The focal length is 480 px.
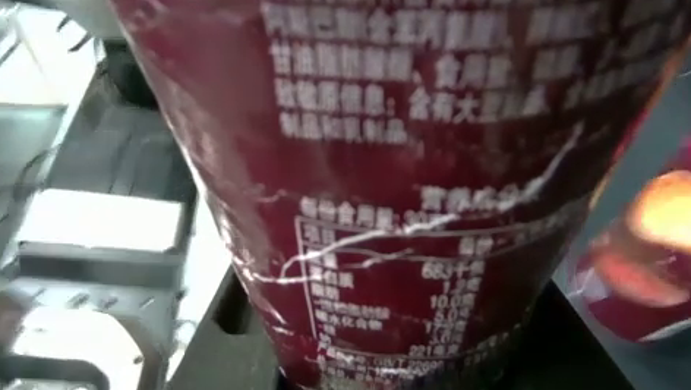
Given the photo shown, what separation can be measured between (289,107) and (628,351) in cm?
28.7

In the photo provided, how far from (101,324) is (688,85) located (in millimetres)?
502

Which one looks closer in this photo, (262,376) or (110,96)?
(262,376)

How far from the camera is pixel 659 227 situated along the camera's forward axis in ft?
0.71

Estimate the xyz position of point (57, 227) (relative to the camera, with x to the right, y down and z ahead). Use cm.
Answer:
(-24.0, 2.7, 39.5)

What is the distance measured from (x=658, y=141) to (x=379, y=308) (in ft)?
1.24

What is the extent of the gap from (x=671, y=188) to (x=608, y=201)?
0.11 m

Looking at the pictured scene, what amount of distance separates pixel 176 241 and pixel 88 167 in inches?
4.45

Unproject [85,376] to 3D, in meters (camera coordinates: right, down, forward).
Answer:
(-0.193, 0.134, 0.349)

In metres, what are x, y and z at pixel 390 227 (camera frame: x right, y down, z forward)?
(0.004, 0.003, 0.049)

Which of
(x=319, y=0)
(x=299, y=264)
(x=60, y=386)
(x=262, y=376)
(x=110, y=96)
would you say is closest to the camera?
(x=319, y=0)

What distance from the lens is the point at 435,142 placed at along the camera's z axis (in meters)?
0.04

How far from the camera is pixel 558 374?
78 mm

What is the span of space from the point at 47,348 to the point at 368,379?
36.4cm

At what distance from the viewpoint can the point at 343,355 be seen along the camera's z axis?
0.219ft

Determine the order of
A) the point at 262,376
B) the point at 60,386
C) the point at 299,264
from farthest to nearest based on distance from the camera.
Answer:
the point at 60,386, the point at 262,376, the point at 299,264

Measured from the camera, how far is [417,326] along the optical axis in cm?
6.0

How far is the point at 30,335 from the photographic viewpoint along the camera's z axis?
13.71 inches

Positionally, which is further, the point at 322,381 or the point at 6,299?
the point at 6,299

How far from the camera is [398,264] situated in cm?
5.3

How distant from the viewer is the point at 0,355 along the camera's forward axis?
33.6 centimetres

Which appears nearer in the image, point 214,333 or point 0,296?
point 214,333

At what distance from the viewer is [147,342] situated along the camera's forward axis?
37.2 centimetres
